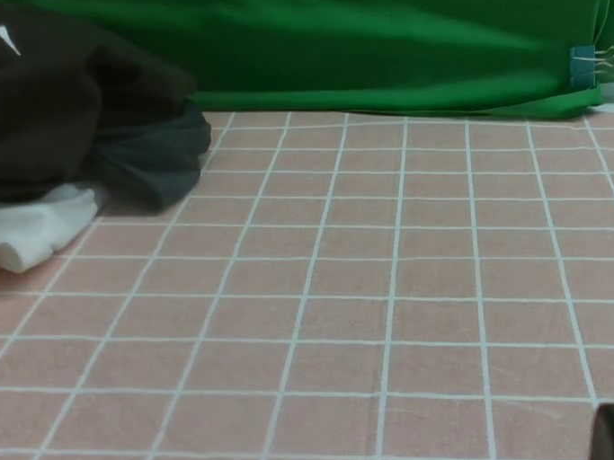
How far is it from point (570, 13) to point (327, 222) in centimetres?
26.7

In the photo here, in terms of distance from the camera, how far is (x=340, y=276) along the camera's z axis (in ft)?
1.52

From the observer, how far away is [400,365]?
39.0cm

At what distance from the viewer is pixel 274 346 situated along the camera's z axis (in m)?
0.41

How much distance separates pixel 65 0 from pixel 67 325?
0.34 m

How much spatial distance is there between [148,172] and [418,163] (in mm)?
185

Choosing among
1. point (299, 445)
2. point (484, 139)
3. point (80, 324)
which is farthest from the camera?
point (484, 139)

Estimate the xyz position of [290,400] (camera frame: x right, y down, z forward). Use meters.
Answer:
(-0.007, 0.078, 0.375)

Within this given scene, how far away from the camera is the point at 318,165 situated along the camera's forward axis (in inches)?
23.31

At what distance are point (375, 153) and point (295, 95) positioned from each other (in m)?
0.11

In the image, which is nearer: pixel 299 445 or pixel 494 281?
pixel 299 445

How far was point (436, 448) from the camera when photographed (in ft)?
1.11

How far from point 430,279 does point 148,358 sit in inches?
6.08

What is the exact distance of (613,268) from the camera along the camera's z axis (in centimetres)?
44.5

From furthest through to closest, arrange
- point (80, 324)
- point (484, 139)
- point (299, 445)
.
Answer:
point (484, 139), point (80, 324), point (299, 445)

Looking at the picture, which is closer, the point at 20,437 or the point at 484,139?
the point at 20,437

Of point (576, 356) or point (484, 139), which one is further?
point (484, 139)

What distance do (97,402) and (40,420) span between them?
2.4cm

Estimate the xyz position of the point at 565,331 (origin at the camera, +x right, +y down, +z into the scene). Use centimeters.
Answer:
(13.1, 5.1, 40.0)

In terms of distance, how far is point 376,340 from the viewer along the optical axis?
1.341ft

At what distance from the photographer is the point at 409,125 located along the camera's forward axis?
2.115ft

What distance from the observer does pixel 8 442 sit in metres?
0.37

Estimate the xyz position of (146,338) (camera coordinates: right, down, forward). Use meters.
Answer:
(-0.081, 0.055, 0.427)
